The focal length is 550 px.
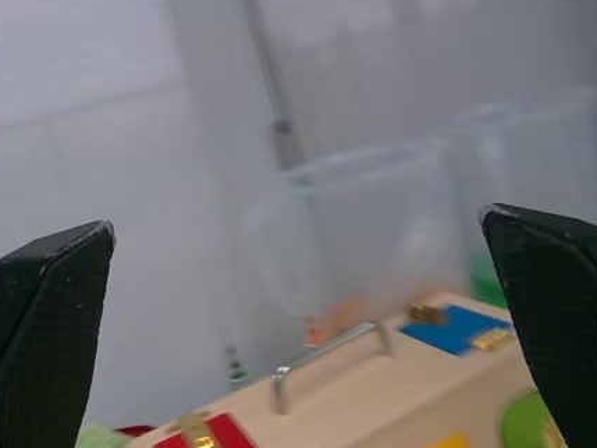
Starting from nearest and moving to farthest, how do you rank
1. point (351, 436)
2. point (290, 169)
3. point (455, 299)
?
point (351, 436), point (455, 299), point (290, 169)

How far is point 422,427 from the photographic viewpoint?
0.37 metres

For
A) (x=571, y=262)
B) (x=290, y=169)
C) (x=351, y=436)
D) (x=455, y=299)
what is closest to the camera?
(x=571, y=262)

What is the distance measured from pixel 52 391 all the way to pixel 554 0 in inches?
37.72

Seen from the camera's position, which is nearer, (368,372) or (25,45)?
(368,372)

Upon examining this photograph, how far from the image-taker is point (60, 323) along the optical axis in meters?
0.07

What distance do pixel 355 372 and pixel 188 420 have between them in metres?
0.13

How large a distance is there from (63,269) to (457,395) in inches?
13.90

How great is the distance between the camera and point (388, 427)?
0.36m

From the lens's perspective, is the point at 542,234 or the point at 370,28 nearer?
the point at 542,234

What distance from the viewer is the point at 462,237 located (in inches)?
22.11

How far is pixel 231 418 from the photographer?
0.41m

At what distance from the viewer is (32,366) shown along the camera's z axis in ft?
0.22

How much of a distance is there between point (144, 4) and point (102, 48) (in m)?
0.07

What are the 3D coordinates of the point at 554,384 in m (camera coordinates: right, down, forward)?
(0.038, 0.024, 0.087)

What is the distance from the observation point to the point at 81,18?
22.53 inches

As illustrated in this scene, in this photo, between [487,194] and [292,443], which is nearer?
[292,443]

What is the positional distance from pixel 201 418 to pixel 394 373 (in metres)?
0.15

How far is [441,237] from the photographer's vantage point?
54.0 cm

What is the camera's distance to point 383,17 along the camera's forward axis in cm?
75.8

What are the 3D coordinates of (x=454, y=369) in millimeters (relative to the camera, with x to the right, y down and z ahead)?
(107, 100, 402)

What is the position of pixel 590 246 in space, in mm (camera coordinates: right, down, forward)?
(40, 3, 80)
